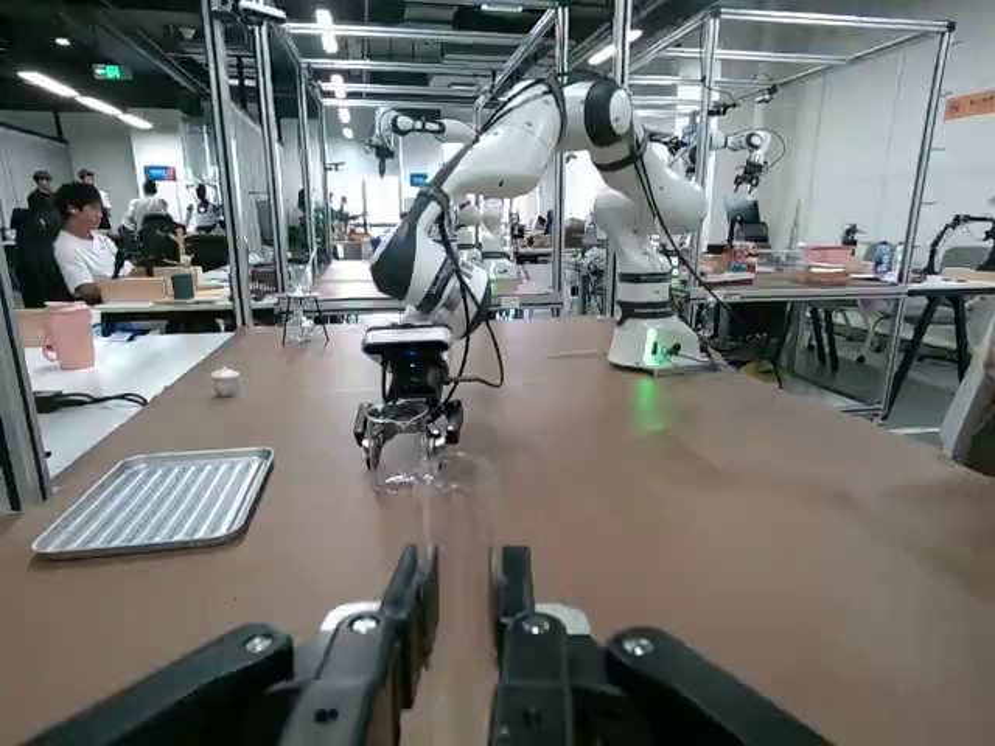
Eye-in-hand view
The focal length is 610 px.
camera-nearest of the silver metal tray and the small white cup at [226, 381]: the silver metal tray
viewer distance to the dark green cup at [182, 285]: 252.8 centimetres
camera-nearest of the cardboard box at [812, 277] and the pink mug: the pink mug
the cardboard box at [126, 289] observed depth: 251.4 centimetres
